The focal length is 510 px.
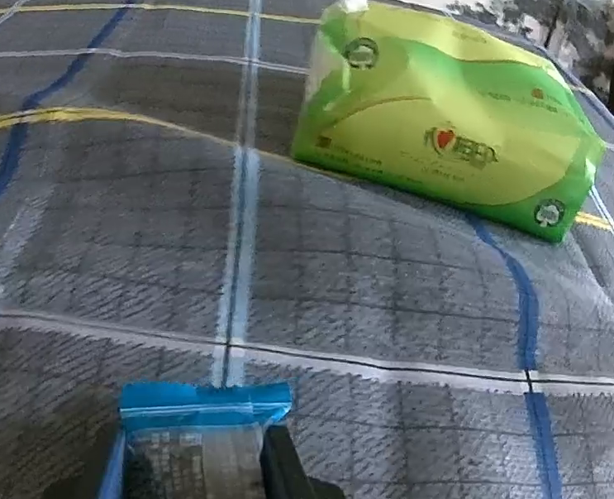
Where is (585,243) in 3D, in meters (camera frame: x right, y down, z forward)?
(0.145, -0.007, 0.235)

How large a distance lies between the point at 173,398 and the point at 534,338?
0.423 ft

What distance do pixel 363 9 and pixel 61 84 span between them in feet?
0.548

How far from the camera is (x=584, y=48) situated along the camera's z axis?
40.33 inches

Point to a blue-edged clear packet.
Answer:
(202, 477)

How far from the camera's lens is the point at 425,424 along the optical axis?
142mm

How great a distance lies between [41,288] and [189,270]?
49 millimetres

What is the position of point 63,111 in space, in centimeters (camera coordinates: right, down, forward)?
(-11.1, -6.8, 21.5)

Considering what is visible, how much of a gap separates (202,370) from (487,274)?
4.28 inches

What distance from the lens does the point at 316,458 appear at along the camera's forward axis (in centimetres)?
12.6

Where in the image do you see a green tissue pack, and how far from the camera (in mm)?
(441, 138), 198 mm

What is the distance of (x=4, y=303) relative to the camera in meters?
0.139

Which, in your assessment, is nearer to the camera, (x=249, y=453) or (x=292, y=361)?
(x=249, y=453)

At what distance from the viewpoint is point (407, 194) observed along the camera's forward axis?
0.718ft

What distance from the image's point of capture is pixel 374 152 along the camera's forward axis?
20.8cm

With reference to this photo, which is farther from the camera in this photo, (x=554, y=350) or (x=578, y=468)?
(x=554, y=350)

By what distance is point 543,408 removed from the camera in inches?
6.07

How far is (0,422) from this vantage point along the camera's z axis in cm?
11.1

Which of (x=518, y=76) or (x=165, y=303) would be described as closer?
(x=165, y=303)
